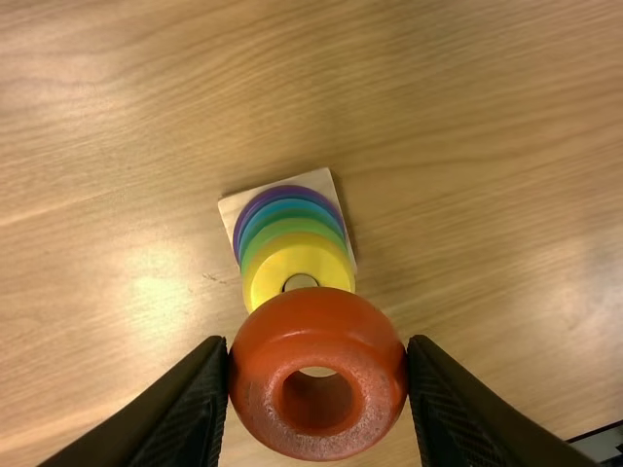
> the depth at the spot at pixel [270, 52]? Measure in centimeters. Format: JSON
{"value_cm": 27.4}
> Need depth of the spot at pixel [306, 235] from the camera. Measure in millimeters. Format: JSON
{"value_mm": 167}
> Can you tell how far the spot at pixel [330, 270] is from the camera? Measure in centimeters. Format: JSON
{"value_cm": 16.1}
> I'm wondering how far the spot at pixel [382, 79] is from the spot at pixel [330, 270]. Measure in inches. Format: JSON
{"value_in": 7.4}
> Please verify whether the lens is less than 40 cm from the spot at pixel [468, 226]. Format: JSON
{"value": true}
